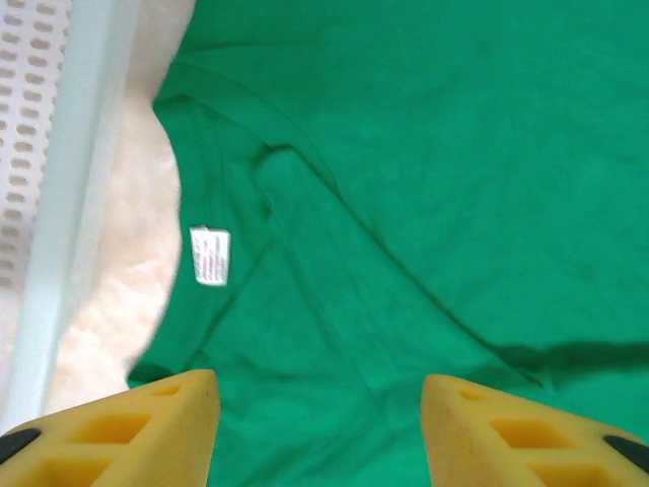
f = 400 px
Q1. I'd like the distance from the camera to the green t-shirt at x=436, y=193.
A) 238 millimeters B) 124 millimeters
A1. A

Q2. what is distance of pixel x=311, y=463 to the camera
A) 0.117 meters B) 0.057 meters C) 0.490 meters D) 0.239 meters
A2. D

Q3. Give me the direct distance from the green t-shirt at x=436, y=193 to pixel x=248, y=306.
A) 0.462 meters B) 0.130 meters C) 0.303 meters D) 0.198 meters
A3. B

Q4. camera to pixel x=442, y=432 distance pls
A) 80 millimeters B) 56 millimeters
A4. A

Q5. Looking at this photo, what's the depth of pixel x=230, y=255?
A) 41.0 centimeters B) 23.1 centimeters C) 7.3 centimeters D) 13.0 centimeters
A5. B

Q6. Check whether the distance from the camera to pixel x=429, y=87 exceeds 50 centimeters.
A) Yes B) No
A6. B

